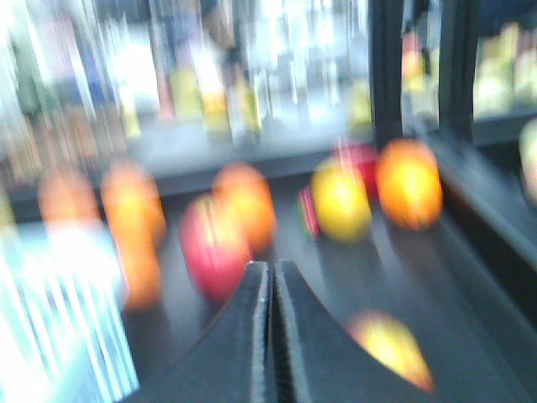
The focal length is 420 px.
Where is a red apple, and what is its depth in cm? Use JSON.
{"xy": [216, 252], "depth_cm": 54.3}
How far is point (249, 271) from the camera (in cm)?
10.9
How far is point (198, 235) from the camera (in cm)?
55.6
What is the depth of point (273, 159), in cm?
84.0
